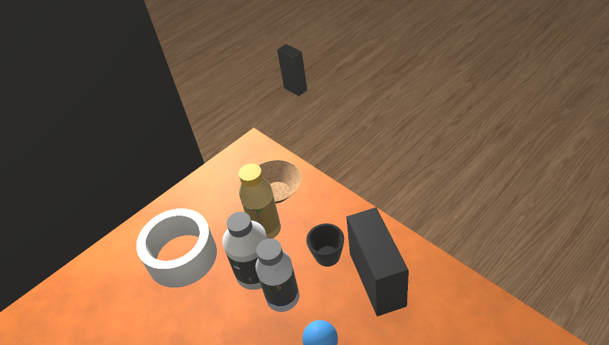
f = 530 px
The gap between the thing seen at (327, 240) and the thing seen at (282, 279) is 4 cm.
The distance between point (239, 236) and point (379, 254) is 17 cm.
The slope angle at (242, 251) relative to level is 56 deg.
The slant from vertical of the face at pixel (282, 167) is 35 deg.
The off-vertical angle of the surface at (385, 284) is 0 deg.
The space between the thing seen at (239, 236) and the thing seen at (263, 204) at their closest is 2 cm.
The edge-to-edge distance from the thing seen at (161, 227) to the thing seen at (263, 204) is 5 cm.
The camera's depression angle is 47 deg.
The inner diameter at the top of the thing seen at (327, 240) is 4 cm.
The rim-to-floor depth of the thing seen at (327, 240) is 4 cm.
